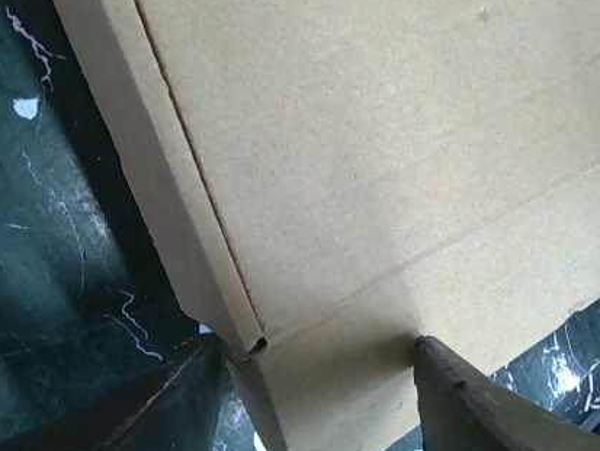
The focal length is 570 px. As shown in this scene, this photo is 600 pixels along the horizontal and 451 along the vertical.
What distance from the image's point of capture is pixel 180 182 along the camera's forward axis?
0.113 meters

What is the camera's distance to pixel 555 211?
0.165 meters

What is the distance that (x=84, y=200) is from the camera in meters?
0.152

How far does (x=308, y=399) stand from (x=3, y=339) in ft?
0.259

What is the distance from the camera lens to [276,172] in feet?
0.397

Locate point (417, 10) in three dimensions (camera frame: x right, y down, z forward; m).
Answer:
(0.028, -0.051, 0.138)

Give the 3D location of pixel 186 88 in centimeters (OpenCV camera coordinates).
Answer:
(-2.2, -2.6, 11.3)

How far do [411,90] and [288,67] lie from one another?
33mm

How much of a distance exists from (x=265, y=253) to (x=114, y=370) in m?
0.066

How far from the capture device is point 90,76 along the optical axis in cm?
13.6

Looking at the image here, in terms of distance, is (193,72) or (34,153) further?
(34,153)

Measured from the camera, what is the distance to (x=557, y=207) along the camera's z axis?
165 mm

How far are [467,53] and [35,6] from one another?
10.8 cm

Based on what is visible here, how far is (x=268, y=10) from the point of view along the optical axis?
121 millimetres

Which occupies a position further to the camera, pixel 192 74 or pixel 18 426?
pixel 18 426

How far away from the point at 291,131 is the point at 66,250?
2.78 inches

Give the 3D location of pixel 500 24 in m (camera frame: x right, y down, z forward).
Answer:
(0.052, -0.052, 0.150)

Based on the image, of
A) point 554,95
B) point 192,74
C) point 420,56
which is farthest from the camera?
point 554,95

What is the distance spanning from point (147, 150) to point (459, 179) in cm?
7.7

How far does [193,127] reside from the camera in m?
0.113

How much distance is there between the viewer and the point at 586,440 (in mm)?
77

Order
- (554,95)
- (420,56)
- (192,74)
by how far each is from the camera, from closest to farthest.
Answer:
(192,74) → (420,56) → (554,95)

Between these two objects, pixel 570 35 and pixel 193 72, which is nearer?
pixel 193 72
